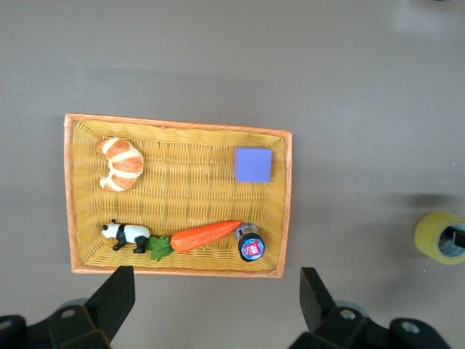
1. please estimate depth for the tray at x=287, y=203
approximately 52.7 cm
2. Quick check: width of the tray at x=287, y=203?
approximately 28.0 cm
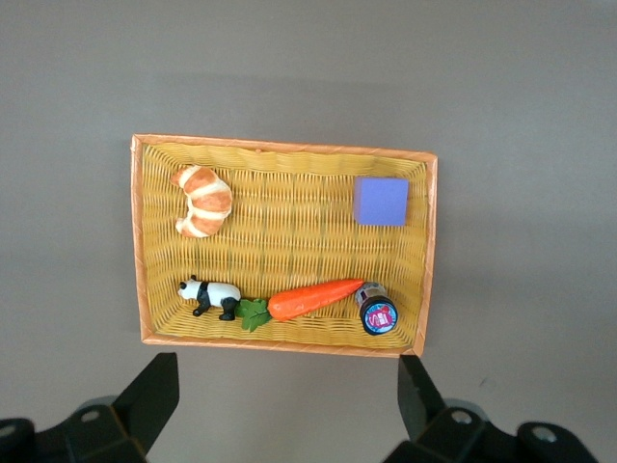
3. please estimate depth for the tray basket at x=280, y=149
approximately 48.0 cm
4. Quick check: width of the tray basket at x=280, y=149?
approximately 27.9 cm
